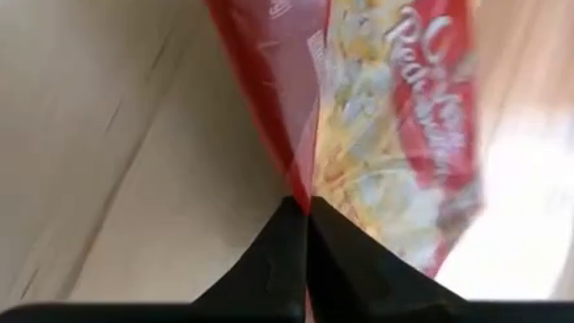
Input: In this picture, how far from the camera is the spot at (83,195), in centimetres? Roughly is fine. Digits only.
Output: 9
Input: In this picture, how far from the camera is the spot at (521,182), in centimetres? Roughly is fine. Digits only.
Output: 25
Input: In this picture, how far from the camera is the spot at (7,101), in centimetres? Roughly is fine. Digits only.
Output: 8
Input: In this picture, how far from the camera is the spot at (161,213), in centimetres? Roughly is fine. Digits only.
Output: 11
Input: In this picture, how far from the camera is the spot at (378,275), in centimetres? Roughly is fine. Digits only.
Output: 7
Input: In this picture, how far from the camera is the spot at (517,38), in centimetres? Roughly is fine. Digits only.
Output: 22
